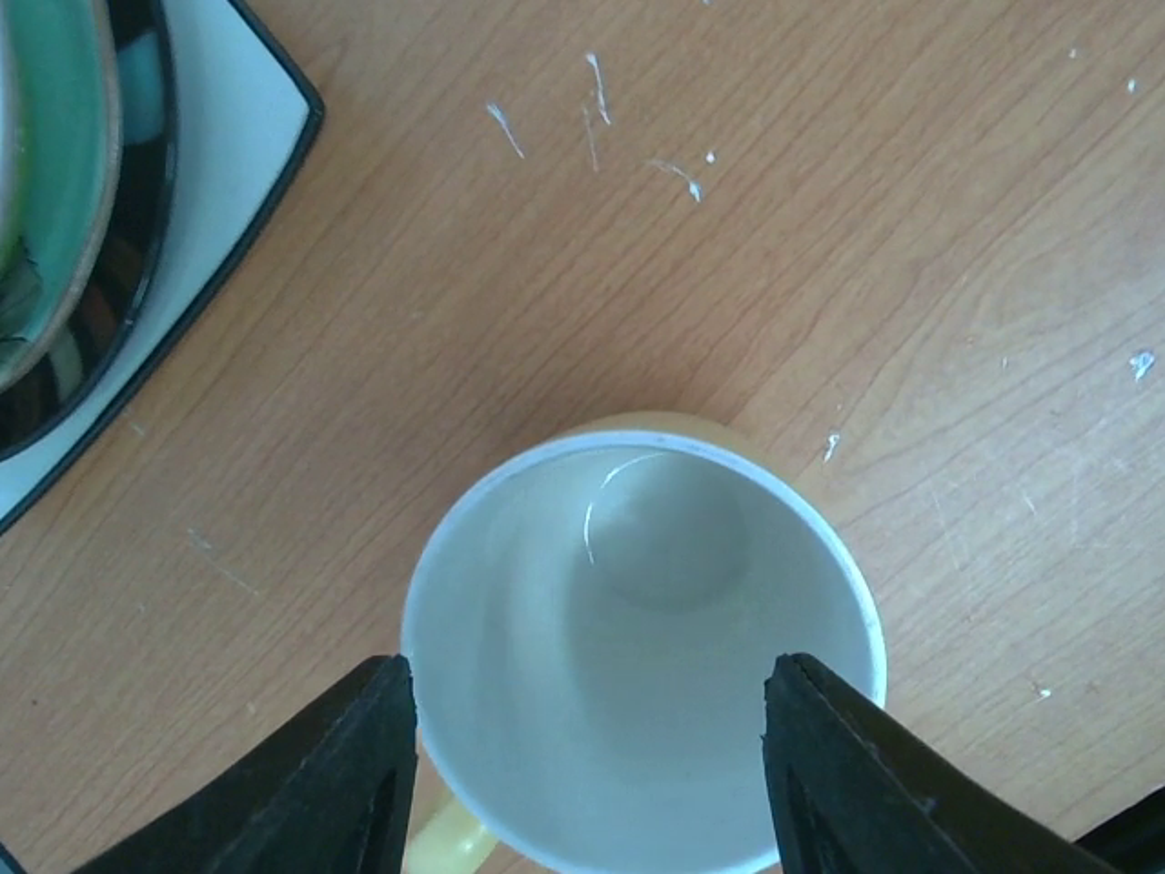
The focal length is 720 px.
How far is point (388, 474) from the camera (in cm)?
23.3
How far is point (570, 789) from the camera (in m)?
0.139
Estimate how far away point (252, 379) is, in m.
0.238
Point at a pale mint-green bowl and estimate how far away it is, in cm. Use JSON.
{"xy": [62, 40], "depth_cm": 18.5}
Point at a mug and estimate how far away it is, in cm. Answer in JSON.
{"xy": [608, 596], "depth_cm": 21.2}
